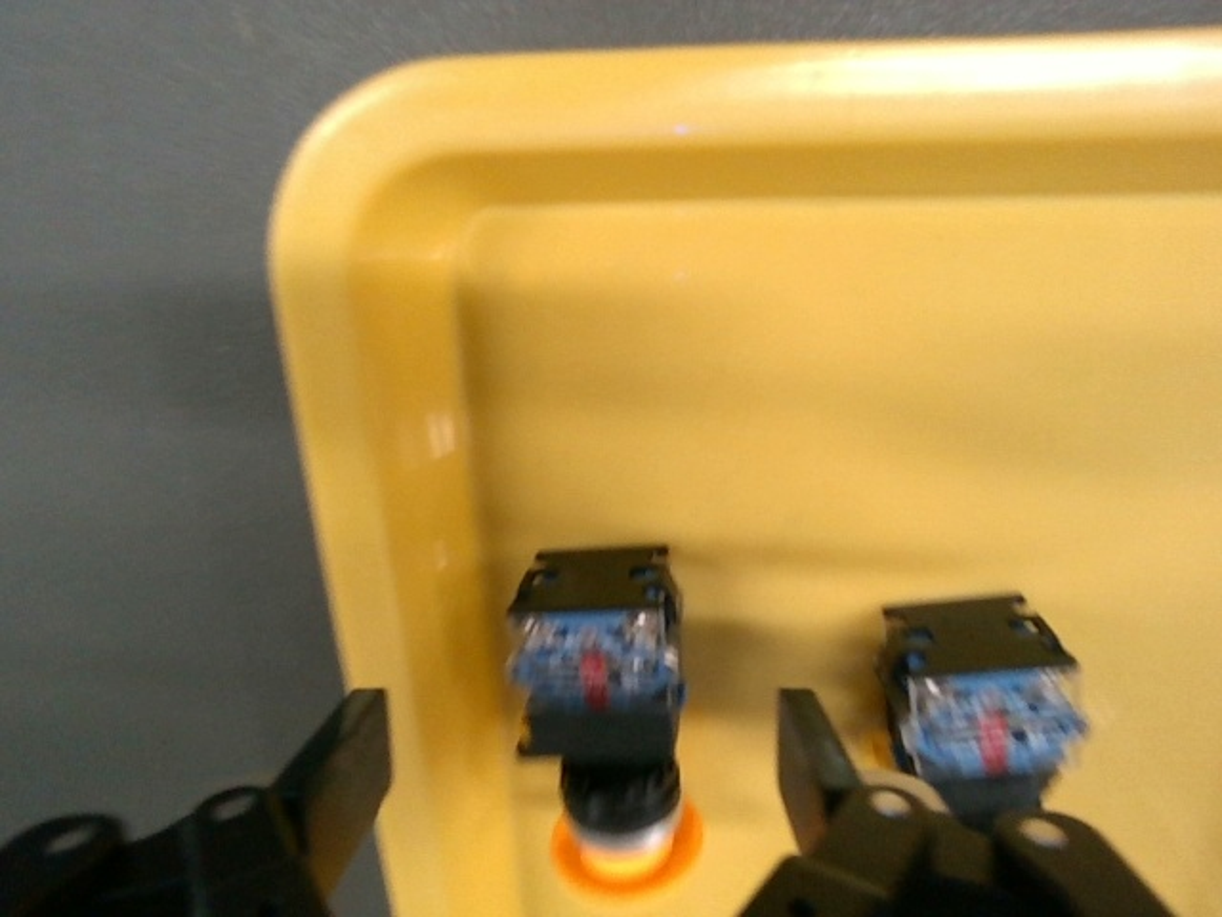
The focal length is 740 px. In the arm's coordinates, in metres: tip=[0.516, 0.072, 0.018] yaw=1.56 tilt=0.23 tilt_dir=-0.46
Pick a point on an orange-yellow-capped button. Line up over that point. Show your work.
Orange-yellow-capped button: at (598, 667)
Going straight down, the gripper lands at: (568, 730)
Error right in the picture ≈ 0.008 m
Error up in the picture ≈ 0.020 m
Picture right, in the arm's axes = (cos(yaw), sin(yaw)) = (cos(1.56), sin(1.56)) = (0.011, 1.000)
Picture up, in the arm's axes = (-sin(yaw), cos(yaw)) = (-1.000, 0.011)
Move = error right × picture right + error up × picture up = 0.008 × (0.011, 1.000) + 0.020 × (-1.000, 0.011) = (-0.020, 0.008) m
New position = tip + move = (0.516, 0.072) + (-0.020, 0.008) = (0.496, 0.080) m
Distance to move = √((-0.020)² + 0.008²) = 0.022 m
Lined up before moving (within 0.02 m)? 0.022 ≥ 0.02, so no
